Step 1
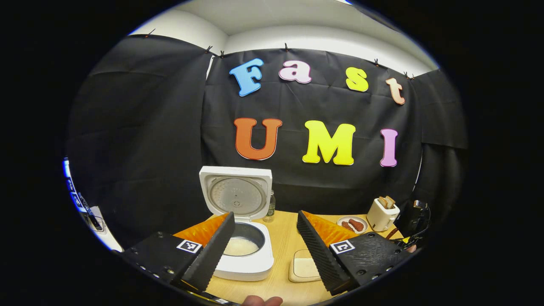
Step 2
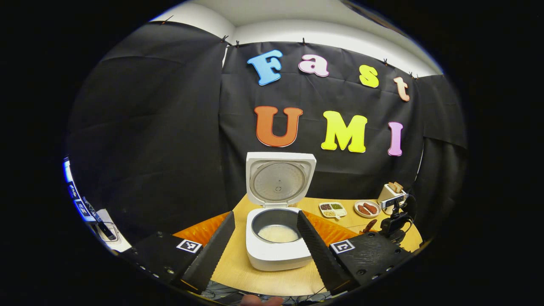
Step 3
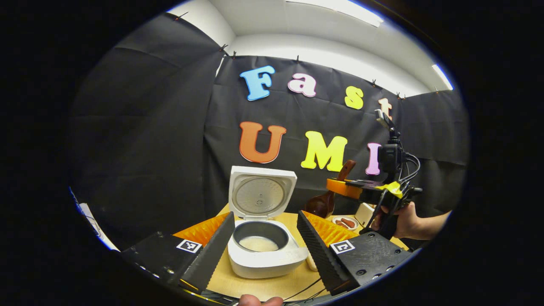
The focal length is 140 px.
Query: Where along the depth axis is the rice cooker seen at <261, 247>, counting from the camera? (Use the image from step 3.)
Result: 16.6 inches
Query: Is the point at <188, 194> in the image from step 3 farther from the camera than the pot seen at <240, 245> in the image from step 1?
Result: yes
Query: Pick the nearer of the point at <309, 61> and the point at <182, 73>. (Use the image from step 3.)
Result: the point at <182, 73>
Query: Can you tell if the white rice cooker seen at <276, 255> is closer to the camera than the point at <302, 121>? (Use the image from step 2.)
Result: yes
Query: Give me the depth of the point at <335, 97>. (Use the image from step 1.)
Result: 29.9 inches
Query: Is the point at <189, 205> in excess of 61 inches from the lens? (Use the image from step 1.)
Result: no
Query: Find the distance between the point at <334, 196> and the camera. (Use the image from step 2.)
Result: 36.1 inches
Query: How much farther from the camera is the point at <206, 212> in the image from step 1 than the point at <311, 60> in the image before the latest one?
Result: 6.5 inches
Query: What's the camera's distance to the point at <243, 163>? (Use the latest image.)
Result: 36.9 inches
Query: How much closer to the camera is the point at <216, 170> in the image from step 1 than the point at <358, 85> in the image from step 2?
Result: 12.7 inches
